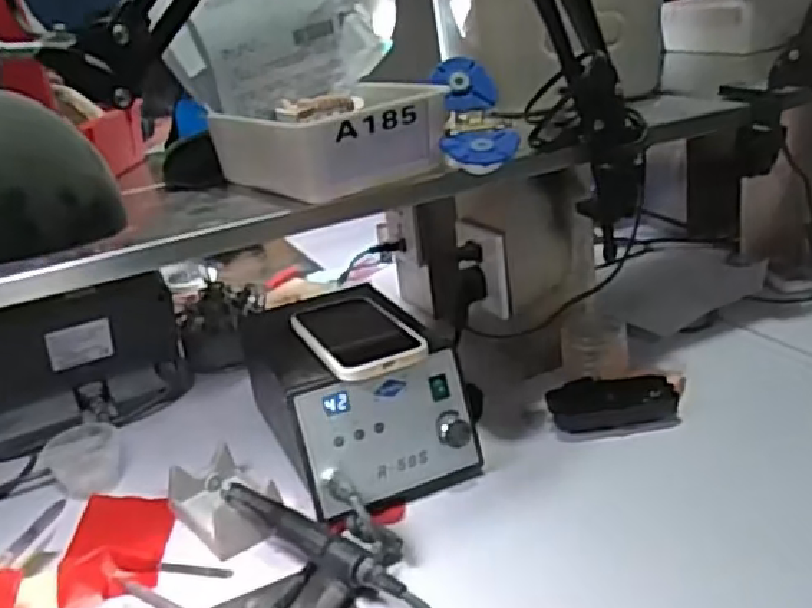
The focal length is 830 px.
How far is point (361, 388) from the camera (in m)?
0.665
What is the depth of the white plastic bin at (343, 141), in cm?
69.4
